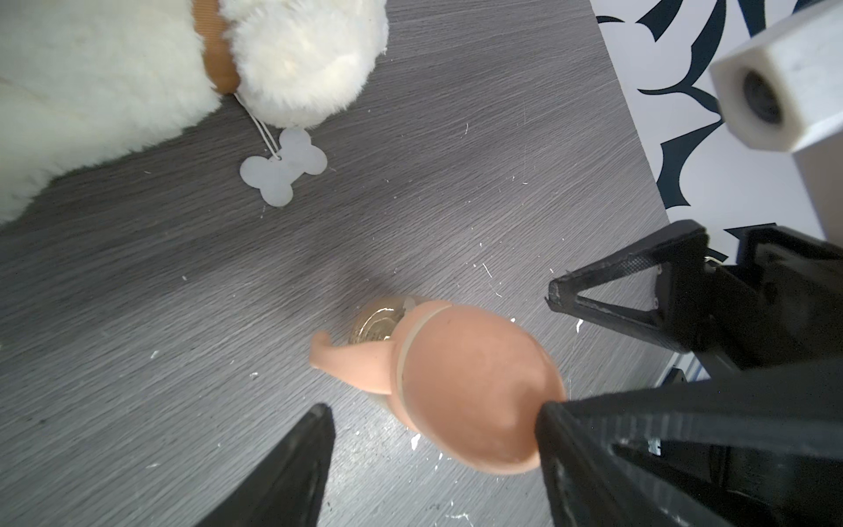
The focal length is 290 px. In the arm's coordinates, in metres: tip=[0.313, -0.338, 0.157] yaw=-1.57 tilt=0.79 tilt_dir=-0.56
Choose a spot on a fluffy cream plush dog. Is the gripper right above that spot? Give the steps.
Fluffy cream plush dog: at (106, 84)
Going straight down, the gripper lands at: (423, 415)
Error right in the image ≈ -0.115 m
Error up in the image ≈ 0.120 m
Image right, in the arm's axes = (cos(yaw), sin(yaw)) = (cos(-1.57), sin(-1.57)) = (0.001, -1.000)
Image up, in the arm's axes = (-sin(yaw), cos(yaw)) = (1.000, 0.001)
Move = error right × image right + error up × image up = -0.115 × (0.001, -1.000) + 0.120 × (1.000, 0.001) = (0.120, 0.115) m
Target = tip + move = (0.313, -0.338) + (0.120, 0.115) = (0.433, -0.223) m
Distance to move = √(0.120² + 0.115²) = 0.166 m
Lined up (within 0.02 m)? 0.166 ≥ 0.02, so no
